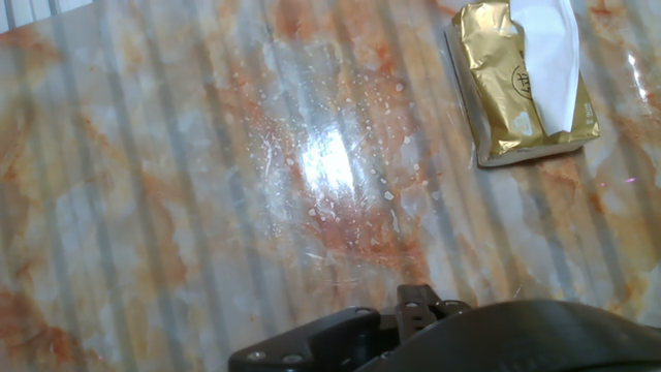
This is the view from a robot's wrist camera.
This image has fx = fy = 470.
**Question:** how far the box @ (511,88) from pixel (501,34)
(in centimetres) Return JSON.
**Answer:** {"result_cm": 4.8}

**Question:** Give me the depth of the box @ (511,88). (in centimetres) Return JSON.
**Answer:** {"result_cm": 38.3}

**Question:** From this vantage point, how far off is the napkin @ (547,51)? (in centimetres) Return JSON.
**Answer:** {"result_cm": 38.1}

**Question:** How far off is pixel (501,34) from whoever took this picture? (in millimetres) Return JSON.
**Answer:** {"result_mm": 393}

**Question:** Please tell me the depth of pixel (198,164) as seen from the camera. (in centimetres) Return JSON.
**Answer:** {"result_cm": 45.0}

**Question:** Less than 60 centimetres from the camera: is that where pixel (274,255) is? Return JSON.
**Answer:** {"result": true}

